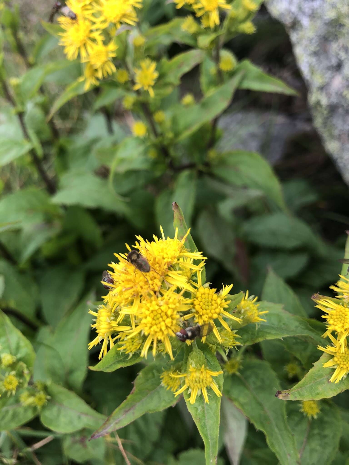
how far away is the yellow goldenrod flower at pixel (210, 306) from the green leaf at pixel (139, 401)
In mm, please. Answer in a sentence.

They're about 31 mm apart.

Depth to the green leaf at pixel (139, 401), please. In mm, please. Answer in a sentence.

I'd say 125 mm.

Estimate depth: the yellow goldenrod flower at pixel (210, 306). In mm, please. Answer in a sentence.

I'd say 120 mm.

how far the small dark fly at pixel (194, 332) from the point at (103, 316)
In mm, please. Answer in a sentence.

The distance is about 23 mm.

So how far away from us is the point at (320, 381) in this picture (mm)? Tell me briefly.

Looks like 121 mm.

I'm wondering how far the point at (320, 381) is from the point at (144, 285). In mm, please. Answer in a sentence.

The distance is about 48 mm.

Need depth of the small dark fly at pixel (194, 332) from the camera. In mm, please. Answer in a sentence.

It's about 115 mm away.

